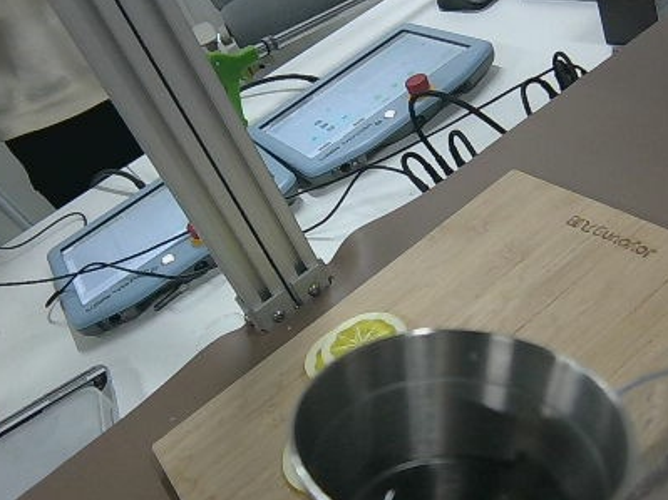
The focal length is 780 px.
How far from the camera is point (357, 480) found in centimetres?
19.3

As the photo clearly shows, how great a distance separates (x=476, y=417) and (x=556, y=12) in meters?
0.956

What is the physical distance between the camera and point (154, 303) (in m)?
0.878

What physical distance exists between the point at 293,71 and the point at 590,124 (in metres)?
0.683

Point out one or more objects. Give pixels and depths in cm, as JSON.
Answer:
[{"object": "jigger", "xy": [457, 475], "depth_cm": 19.7}]

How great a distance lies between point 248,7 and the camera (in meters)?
2.146

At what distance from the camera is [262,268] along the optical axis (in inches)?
22.02

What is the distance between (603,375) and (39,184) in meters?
1.365

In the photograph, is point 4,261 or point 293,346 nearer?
point 293,346

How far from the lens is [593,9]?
1005 millimetres

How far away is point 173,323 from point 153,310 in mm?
46

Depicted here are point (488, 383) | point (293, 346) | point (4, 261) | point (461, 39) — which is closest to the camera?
point (488, 383)

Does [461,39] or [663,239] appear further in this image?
[461,39]

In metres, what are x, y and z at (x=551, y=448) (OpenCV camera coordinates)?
(0.052, 0.048, 0.186)

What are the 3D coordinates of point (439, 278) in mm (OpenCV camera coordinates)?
(72, 19, 527)

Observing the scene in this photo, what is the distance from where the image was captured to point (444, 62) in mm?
988

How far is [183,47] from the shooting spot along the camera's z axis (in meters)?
0.479

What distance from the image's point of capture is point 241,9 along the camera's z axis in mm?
2147
